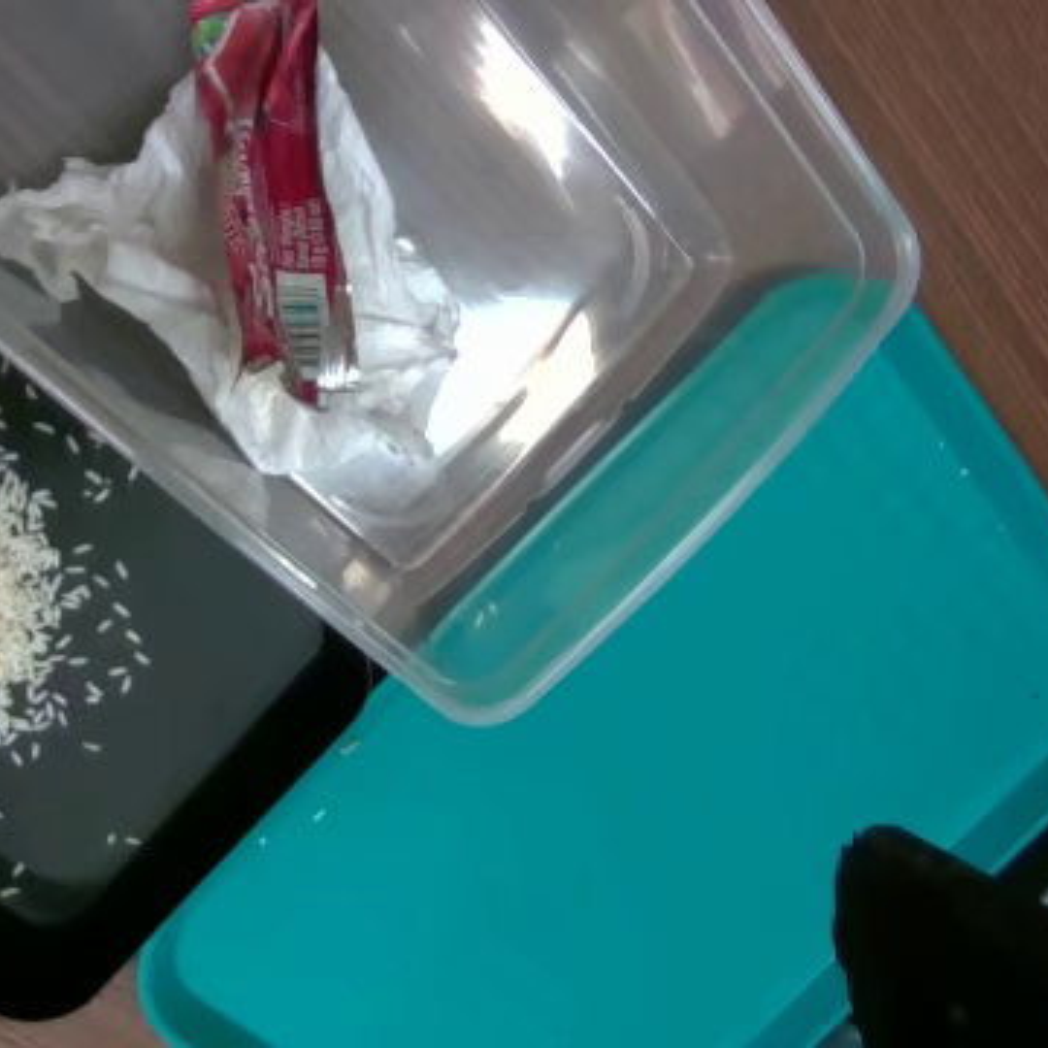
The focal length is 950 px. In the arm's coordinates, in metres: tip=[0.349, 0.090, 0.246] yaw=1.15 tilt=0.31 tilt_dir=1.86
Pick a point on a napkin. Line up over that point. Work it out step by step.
Napkin: at (112, 216)
Going straight down, the gripper lands at: (227, 454)
Offset right in the picture ≈ -0.031 m
Offset up in the picture ≈ 0.073 m
Picture right, in the arm's axes = (cos(yaw), sin(yaw)) = (cos(1.15), sin(1.15)) = (0.408, 0.913)
Picture up, in the arm's axes = (-sin(yaw), cos(yaw)) = (-0.913, 0.408)
Move = offset right * picture right + offset up * picture up = -0.031 * (0.408, 0.913) + 0.073 * (-0.913, 0.408) = (-0.079, 0.001) m
Target = tip + move = (0.349, 0.090) + (-0.079, 0.001) = (0.270, 0.091) m
Length of the move = sqrt((-0.079)^2 + 0.001^2) = 0.079 m
Lined up before moving (within 0.02 m)? 0.079 >= 0.02, so no
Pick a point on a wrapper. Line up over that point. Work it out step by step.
Wrapper: at (272, 176)
Going straight down, the gripper lands at: (227, 454)
Offset right in the picture ≈ 0.015 m
Offset up in the picture ≈ 0.084 m
Picture right, in the arm's axes = (cos(yaw), sin(yaw)) = (cos(1.15), sin(1.15)) = (0.408, 0.913)
Picture up, in the arm's axes = (-sin(yaw), cos(yaw)) = (-0.913, 0.408)
Move = offset right * picture right + offset up * picture up = 0.015 * (0.408, 0.913) + 0.084 * (-0.913, 0.408) = (-0.071, 0.048) m
Target = tip + move = (0.349, 0.090) + (-0.071, 0.048) = (0.278, 0.138) m
Length of the move = sqrt((-0.071)^2 + 0.048^2) = 0.086 m
Lined up before moving (within 0.02 m)? 0.086 >= 0.02, so no
